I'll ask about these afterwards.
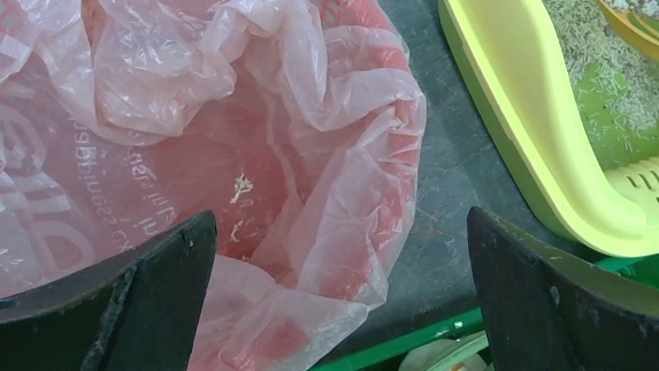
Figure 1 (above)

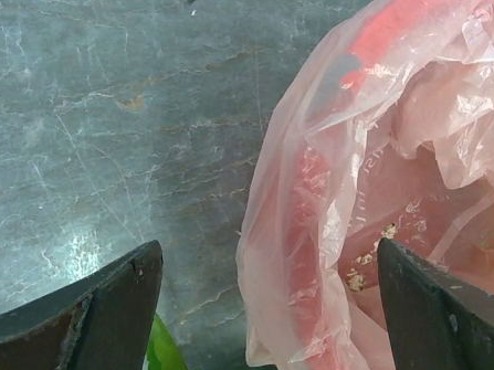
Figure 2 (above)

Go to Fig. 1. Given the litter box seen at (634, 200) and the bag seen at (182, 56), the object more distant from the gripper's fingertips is the litter box.
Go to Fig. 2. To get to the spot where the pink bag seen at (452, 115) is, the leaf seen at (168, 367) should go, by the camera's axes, 6.2 inches right, 5.7 inches up and 1.2 inches back.
